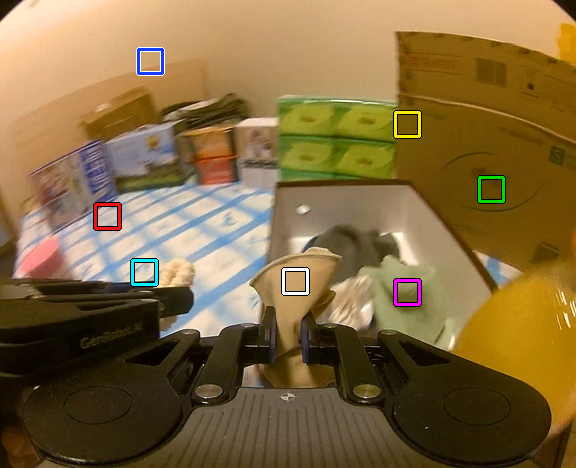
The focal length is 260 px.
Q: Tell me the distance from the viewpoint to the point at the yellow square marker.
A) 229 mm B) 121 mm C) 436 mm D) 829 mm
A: C)
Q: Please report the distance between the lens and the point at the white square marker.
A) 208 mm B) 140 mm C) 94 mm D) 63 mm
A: B)
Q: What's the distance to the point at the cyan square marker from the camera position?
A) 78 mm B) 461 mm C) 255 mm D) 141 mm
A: B)
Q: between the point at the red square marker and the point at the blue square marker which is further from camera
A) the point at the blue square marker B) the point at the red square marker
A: A)
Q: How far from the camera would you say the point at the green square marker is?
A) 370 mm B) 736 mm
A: A)
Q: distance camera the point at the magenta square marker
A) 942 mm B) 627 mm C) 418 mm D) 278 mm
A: D)
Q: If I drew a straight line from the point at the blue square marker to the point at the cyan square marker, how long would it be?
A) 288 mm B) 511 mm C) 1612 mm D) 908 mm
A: C)
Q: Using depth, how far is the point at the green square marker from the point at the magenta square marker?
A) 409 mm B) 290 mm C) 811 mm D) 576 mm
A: B)
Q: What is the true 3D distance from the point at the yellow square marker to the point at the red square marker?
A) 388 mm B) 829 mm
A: B)
